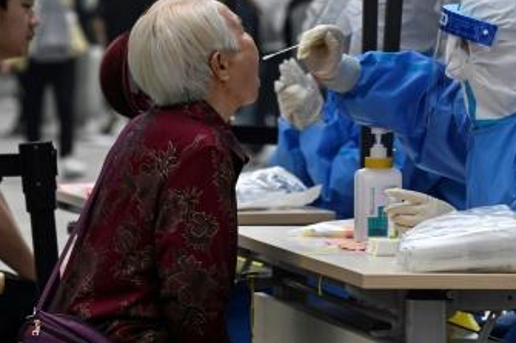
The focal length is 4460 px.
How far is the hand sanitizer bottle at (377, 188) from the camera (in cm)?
1007.0
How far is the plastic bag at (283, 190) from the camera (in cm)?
1229.7
